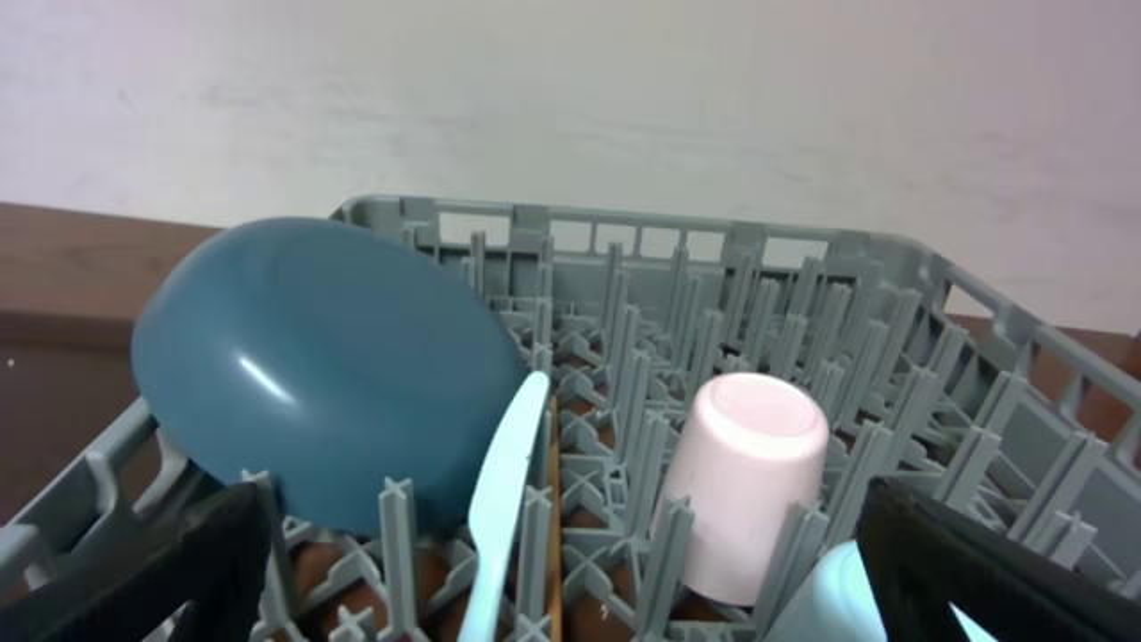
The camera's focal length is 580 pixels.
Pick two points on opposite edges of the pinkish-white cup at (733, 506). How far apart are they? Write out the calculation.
Physical span ≈ 10.3 cm
Edges: (701, 594), (780, 380)
Span in the image = √((780 − 701)² + (594 − 380)²) = 228 px
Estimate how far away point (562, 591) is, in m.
0.26
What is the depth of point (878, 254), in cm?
50.0
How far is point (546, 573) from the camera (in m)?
0.23
